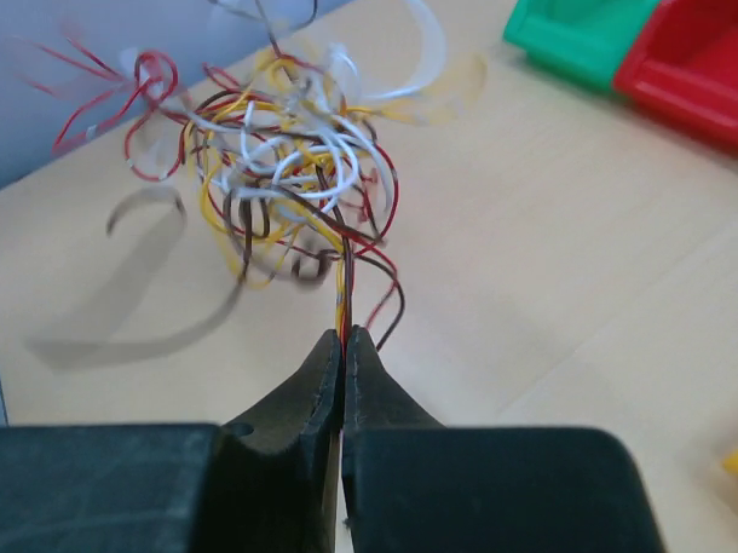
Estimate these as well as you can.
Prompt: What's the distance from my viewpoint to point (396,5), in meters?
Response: 0.577

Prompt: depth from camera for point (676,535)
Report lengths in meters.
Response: 0.235

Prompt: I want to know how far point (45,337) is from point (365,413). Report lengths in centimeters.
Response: 39.2

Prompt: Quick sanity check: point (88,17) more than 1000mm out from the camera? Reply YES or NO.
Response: NO

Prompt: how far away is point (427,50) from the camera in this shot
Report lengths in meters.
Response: 0.510

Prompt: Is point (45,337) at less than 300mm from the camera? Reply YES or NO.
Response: NO

